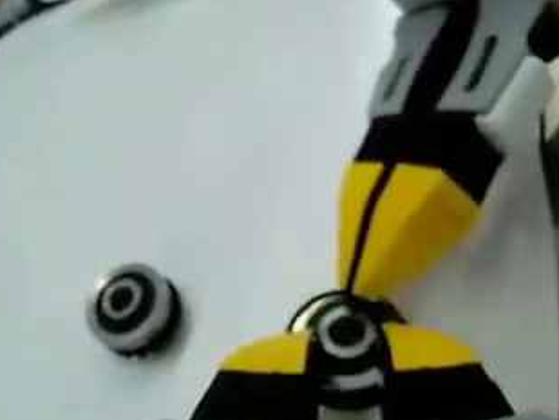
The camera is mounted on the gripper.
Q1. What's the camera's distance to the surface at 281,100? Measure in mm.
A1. 275 mm

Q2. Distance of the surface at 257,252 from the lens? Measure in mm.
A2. 186 mm

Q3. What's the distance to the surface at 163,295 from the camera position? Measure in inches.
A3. 6.2 in

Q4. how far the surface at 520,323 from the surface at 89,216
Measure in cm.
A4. 24.1 cm

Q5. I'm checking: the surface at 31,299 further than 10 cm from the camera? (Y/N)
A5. Y

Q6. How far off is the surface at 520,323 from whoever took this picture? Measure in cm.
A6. 13.2 cm

